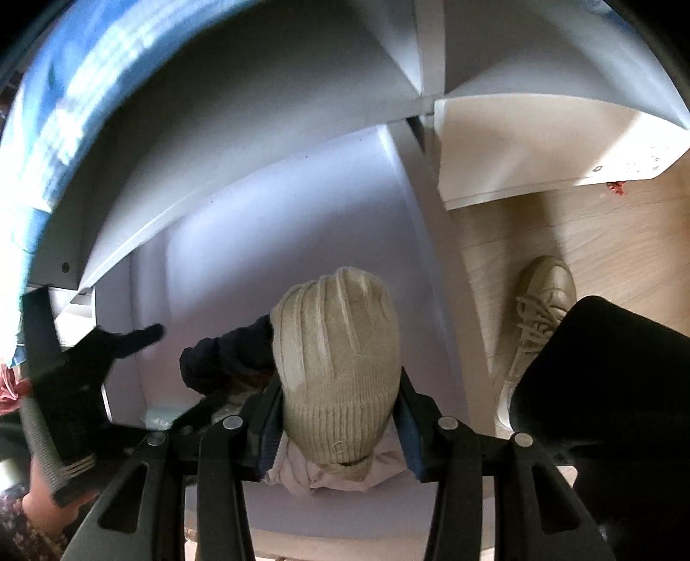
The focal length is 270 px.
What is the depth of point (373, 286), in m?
0.101
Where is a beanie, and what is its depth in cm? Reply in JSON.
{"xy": [336, 334], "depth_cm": 9.1}
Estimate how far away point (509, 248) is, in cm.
35.3
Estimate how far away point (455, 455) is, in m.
0.062
